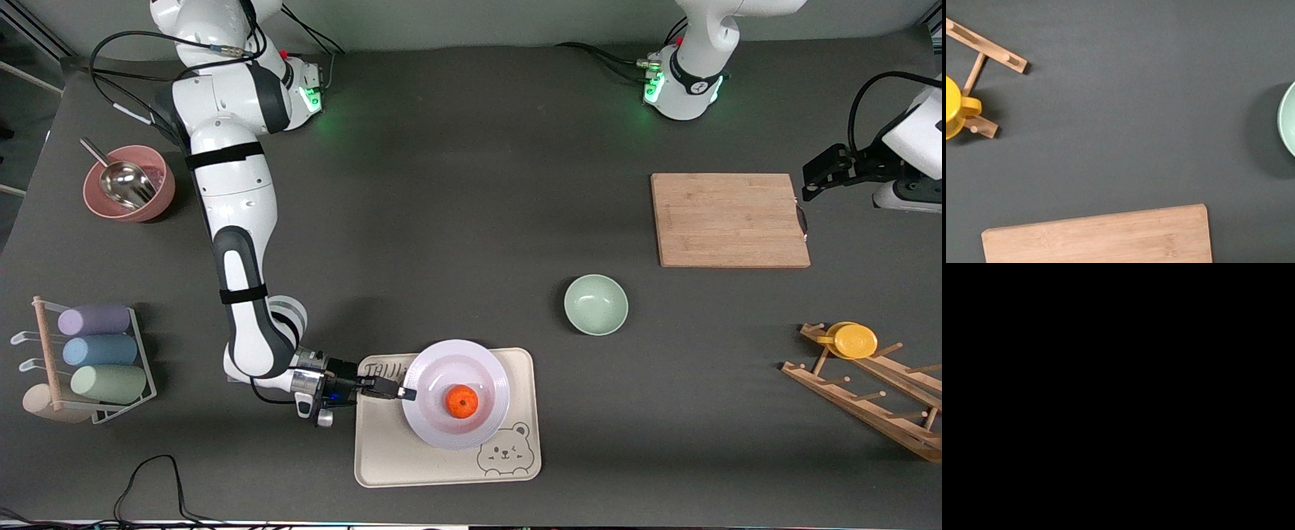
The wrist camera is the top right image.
1. Does the gap between the lens and the point at 1185,132 exceed 30 inches? (yes/no)
No.
2. At what distance from the camera does the point at 1069,36 appear (inches)?
22.8
3. Does the point at 1102,29 lie beyond 52 inches of the camera? (yes/no)
No.
4. What is the distance between the camera and the point at 1216,219 (inches)?
22.6
